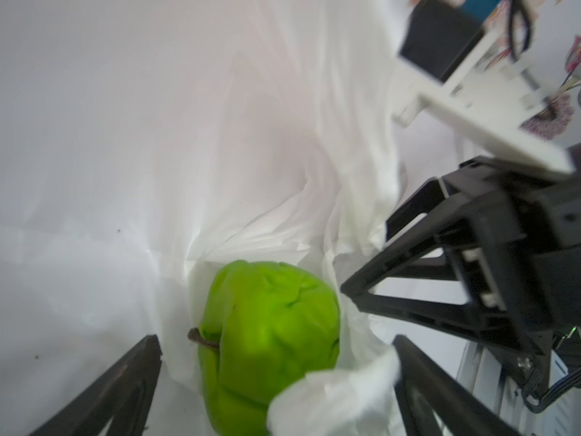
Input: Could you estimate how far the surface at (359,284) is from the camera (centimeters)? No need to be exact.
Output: Approximately 15 centimeters
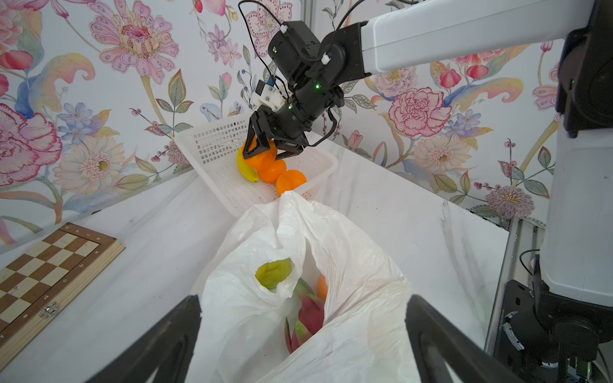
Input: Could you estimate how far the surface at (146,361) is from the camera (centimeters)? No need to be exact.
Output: Approximately 6 centimeters
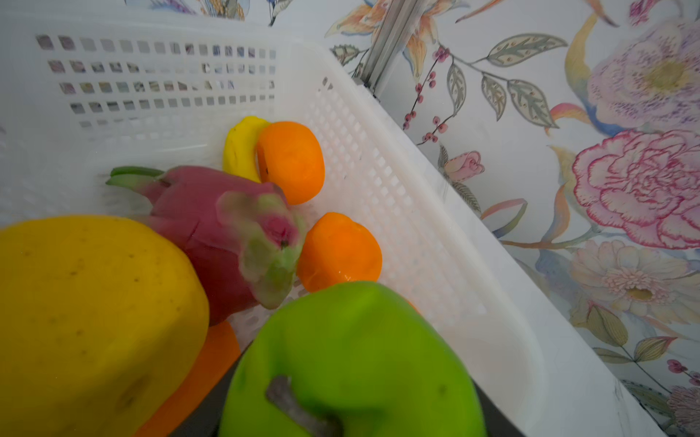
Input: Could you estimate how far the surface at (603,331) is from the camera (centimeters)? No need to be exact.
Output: Approximately 39 centimeters
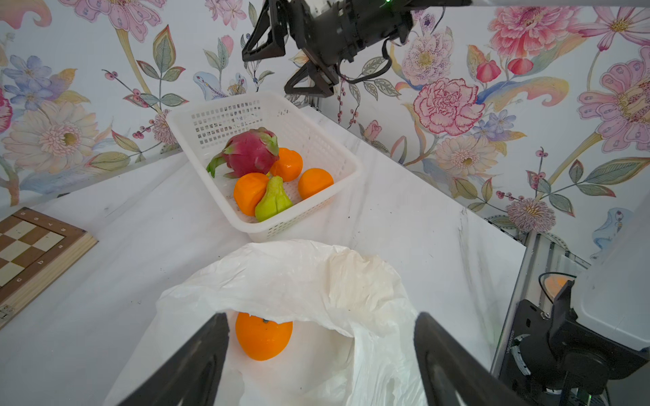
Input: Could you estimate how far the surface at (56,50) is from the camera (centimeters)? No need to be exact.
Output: Approximately 37 centimeters
